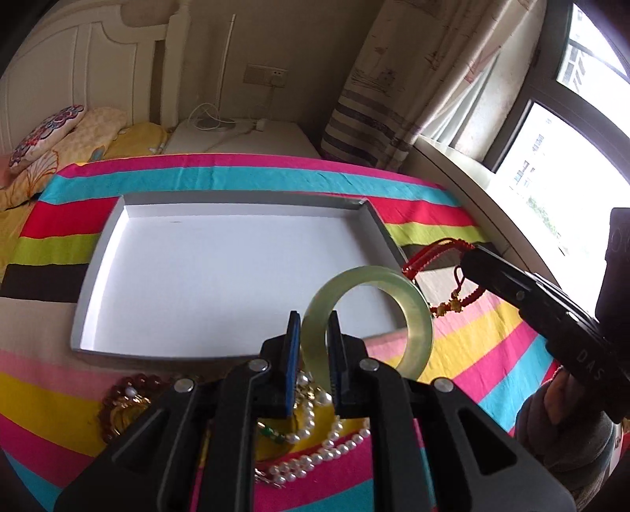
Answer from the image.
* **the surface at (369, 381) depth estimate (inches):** 3
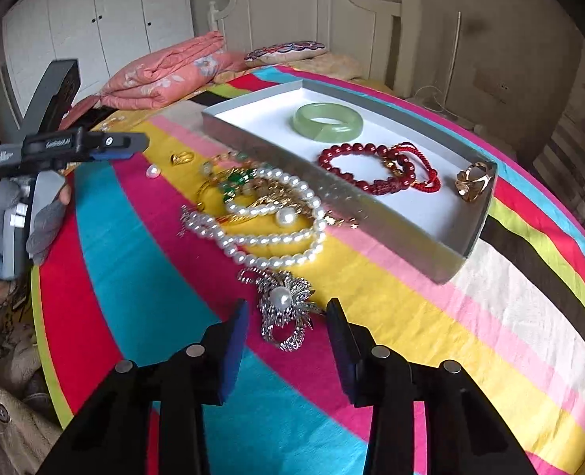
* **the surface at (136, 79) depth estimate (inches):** 30
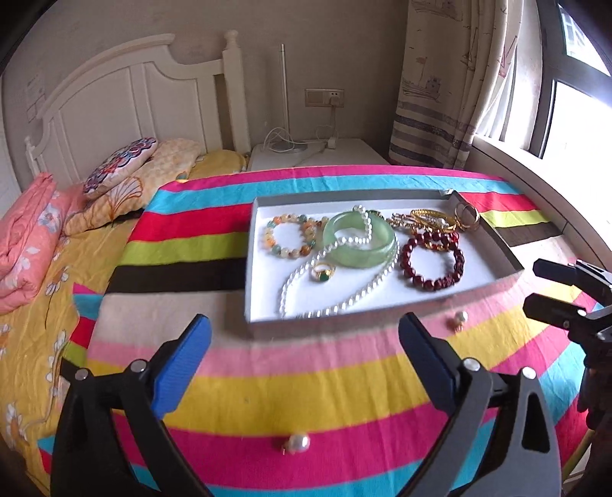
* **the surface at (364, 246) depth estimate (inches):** 9
